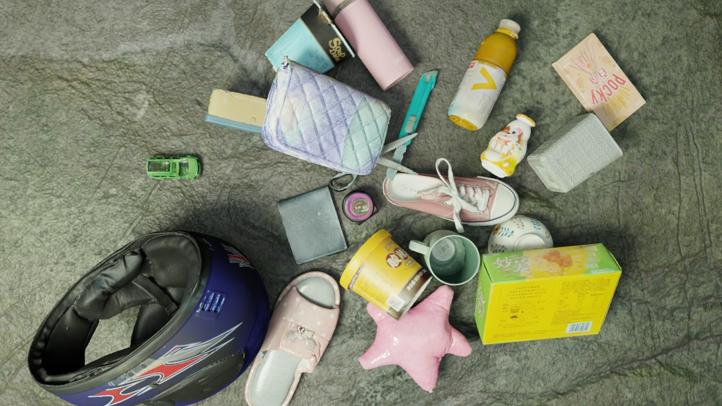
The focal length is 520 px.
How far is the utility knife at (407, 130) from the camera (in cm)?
89.2
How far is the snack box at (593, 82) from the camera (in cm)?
91.4
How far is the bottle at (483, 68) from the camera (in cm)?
88.5
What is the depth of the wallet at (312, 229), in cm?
91.2
